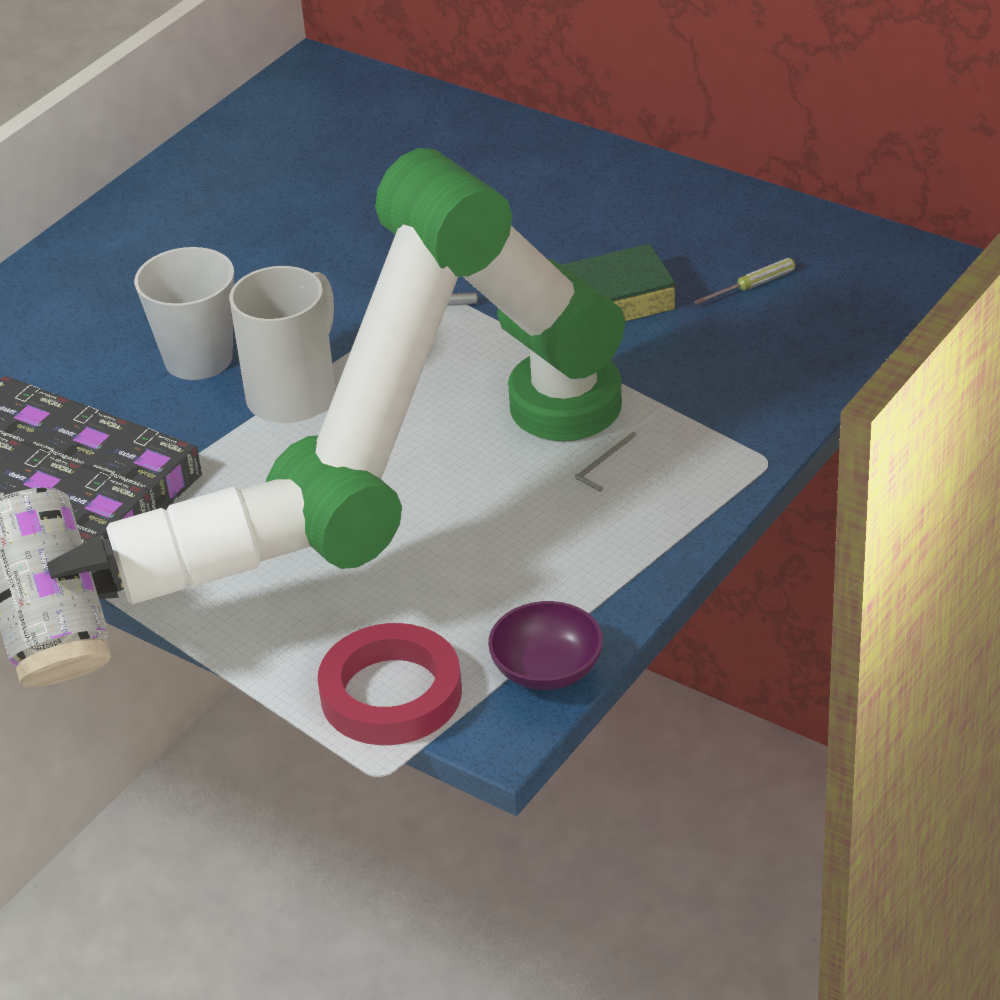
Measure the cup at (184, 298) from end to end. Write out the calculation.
Physical span ≈ 12.1 cm
Edges: (184, 248), (184, 378)
Span in pixels = 378 - 248 = 130 px
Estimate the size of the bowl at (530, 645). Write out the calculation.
Physical span ≈ 9.0 cm
Edges: (488, 645), (601, 645)
Span in pixels = 601 - 488 = 113 px
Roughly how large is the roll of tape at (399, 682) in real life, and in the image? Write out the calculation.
Physical span ≈ 11.1 cm
Edges: (319, 693), (460, 675)
Span in pixels = √((460 - 319)² + (693 - 675)²) = 142 px
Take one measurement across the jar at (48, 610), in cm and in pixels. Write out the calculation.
Physical span ≈ 15.3 cm
Edges: (14, 492), (68, 679)
Span in pixels = √((68 - 14)² + (679 - 492)²) = 195 px
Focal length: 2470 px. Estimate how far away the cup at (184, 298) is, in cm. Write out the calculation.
Depth = focal length × physical span / span in pixels = 2470 × 12.1 / 130 = 229.9 cm
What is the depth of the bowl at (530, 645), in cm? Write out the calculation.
Depth = focal length × physical span / span in pixels = 2470 × 9.0 / 113 = 196.7 cm
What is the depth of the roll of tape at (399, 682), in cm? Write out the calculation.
Depth = focal length × physical span / span in pixels = 2470 × 11.1 / 142 = 193.1 cm
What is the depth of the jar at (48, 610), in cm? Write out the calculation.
Depth = focal length × physical span / span in pixels = 2470 × 15.3 / 195 = 193.8 cm
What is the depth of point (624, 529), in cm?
210.1
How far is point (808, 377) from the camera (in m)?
2.246
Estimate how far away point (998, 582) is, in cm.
174.6
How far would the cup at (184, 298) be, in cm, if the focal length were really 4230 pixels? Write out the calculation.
Depth = focal length × physical span / span in pixels = 4230 × 12.1 / 130 = 393.7 cm
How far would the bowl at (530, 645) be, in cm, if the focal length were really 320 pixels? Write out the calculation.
Depth = focal length × physical span / span in pixels = 320 × 9.0 / 113 = 25.5 cm
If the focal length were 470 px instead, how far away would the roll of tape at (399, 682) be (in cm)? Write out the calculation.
Depth = focal length × physical span / span in pixels = 470 × 11.1 / 142 = 36.7 cm
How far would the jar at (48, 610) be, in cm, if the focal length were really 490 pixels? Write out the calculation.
Depth = focal length × physical span / span in pixels = 490 × 15.3 / 195 = 38.4 cm
